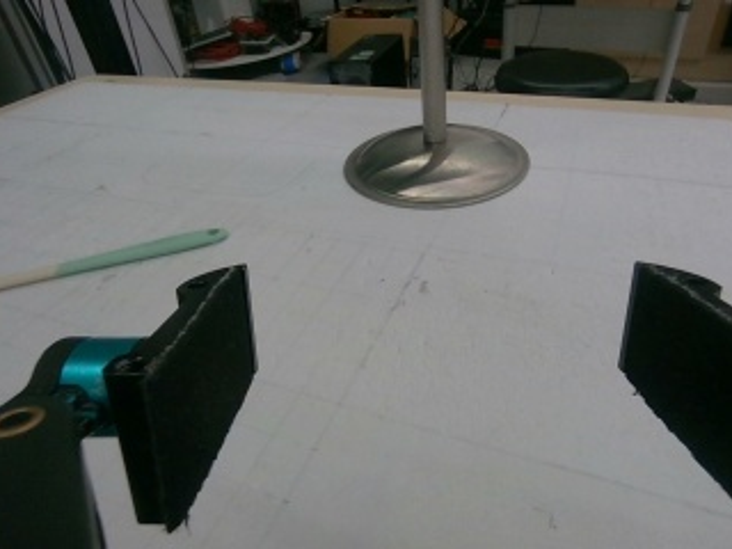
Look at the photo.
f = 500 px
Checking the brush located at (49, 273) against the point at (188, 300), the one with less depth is the point at (188, 300).
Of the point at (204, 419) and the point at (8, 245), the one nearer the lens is the point at (204, 419).
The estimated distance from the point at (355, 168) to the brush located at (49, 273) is 0.227 metres.
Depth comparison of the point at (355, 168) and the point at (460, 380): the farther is the point at (355, 168).
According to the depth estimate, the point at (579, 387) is 0.216 metres from the camera.
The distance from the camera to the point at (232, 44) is 2.931 metres.
